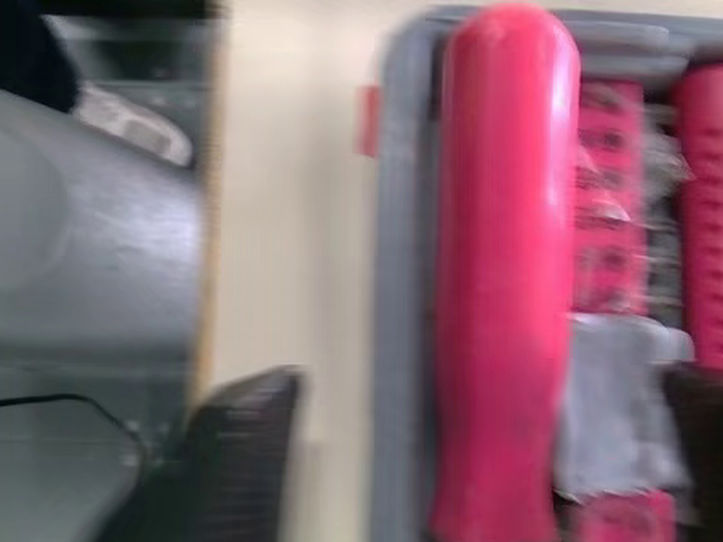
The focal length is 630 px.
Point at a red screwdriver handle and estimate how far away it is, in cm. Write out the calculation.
Pixel: (503, 269)
Opposite edges: (437, 280), (571, 284)
Size in pixels = √((571 − 437)² + (284 − 280)²) = 134 px
Real size ≈ 2.3 cm
Distance = focal length × real size ÷ size in pixels = 630 × 2.3 ÷ 134 = 10.8 cm
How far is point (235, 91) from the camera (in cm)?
13.8
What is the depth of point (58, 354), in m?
0.226
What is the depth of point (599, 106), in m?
0.122
